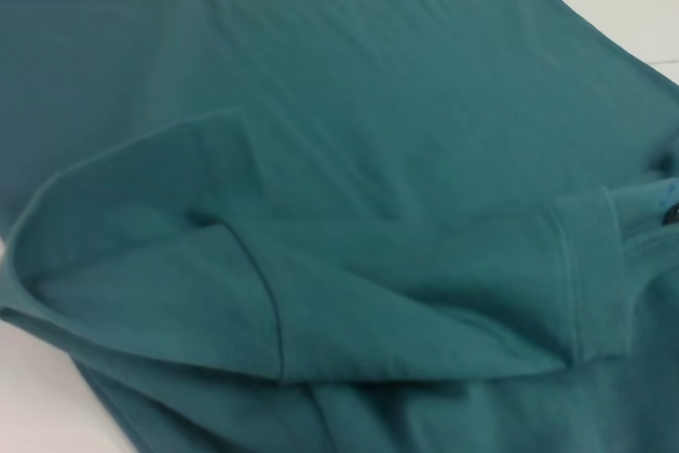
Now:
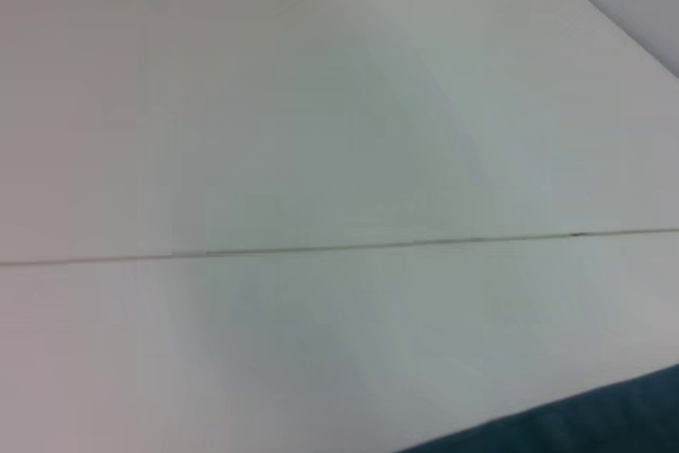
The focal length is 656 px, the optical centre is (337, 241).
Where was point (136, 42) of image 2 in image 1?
out of view
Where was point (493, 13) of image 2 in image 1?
out of view
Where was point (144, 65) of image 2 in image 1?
out of view
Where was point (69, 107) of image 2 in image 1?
out of view
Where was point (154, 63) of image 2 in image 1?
out of view
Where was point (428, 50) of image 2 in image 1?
out of view
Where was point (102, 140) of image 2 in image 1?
out of view
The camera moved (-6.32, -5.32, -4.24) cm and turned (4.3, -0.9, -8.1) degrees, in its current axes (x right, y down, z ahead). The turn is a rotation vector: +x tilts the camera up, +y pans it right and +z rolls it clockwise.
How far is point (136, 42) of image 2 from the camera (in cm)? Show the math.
Match in image 1: out of view, so can't triangulate
Depth by eye ≈ 44.6 cm
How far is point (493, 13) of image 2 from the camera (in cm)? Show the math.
Match in image 1: out of view, so can't triangulate
Depth by eye ≈ 79.0 cm
